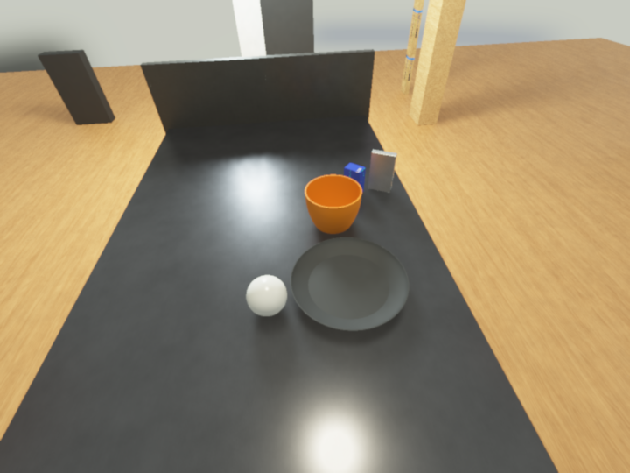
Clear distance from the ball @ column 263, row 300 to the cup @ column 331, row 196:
13.0 centimeters
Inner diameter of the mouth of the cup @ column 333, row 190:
8.9 centimeters
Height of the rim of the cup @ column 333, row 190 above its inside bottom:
6.2 centimeters
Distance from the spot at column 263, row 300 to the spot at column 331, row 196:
25.5 centimeters
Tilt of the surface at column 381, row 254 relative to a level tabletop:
32 deg
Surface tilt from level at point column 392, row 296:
25 deg
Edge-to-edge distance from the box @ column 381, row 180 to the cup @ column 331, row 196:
7.6 centimeters
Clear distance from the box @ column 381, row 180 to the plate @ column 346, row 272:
16.3 centimeters
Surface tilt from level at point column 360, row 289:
0 deg
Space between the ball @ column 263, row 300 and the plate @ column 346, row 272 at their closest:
0.8 centimeters
